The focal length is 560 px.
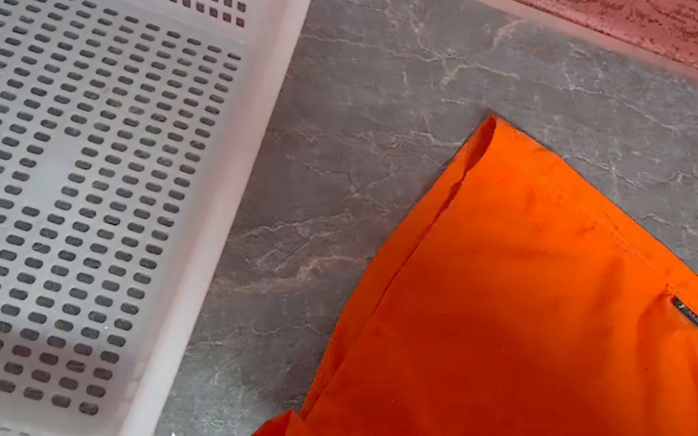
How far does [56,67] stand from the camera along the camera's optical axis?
424 mm

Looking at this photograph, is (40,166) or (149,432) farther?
(40,166)

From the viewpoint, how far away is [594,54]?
510mm

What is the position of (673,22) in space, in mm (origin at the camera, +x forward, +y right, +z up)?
(504, 317, 179)

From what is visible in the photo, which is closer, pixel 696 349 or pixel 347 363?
pixel 347 363

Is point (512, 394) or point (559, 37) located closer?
point (512, 394)

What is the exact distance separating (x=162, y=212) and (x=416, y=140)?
0.198 meters

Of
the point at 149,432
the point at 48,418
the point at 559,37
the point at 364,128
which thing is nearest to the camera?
the point at 149,432

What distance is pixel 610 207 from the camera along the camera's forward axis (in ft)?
1.496

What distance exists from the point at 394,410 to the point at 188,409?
0.431ft

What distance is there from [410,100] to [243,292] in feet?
0.650

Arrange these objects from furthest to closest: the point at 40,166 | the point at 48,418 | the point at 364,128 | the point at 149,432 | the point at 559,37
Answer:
1. the point at 559,37
2. the point at 364,128
3. the point at 40,166
4. the point at 48,418
5. the point at 149,432

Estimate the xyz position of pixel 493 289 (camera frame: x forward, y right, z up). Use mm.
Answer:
(424, 112, -50)

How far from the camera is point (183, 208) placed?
40.6 cm

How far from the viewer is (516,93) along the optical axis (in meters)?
0.484

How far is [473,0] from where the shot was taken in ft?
1.666

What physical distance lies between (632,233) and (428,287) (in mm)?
186

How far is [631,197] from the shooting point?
46.9 cm

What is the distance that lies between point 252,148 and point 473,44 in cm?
26.4

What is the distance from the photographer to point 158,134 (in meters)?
0.417

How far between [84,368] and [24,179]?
0.126 m

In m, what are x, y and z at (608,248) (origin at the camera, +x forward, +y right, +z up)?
(0.450, 0.218, -0.024)

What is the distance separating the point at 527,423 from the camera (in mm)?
395
